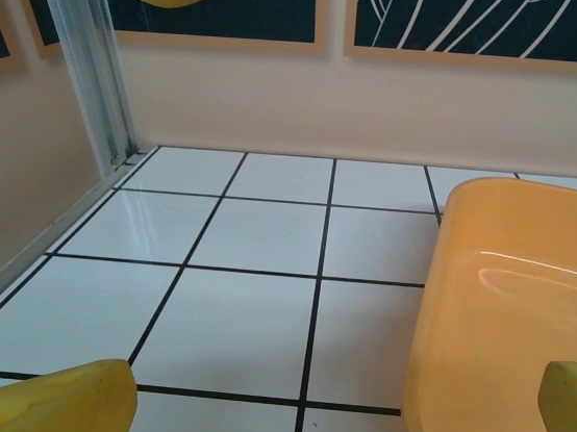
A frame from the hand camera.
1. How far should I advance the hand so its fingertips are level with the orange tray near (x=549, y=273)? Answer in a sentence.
The forward offset of the orange tray near (x=549, y=273) from the gripper's fingertips along the gripper's pointing direction is 19.4 cm.
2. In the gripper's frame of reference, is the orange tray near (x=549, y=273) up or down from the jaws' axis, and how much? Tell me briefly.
You'd move 9.3 cm down.
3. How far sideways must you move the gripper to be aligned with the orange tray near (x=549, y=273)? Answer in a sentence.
To be in line with the orange tray near (x=549, y=273), the fingertips should slide 16.2 cm right.
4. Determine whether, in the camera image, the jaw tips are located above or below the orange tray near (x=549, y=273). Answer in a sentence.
The jaw tips appear below the orange tray near (x=549, y=273) in the camera image.
